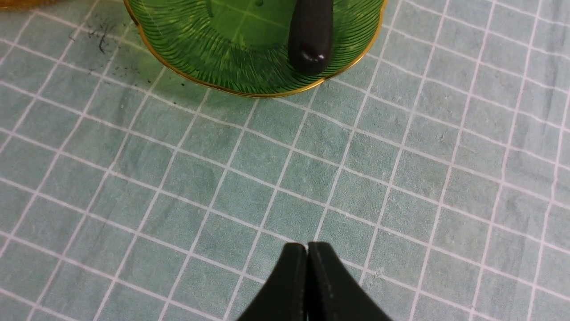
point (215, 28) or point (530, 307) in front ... Point (530, 307)
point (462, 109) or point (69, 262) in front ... Point (69, 262)
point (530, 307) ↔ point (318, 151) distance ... 226 millimetres
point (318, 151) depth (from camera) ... 376 millimetres
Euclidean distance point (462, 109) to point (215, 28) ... 258 millimetres
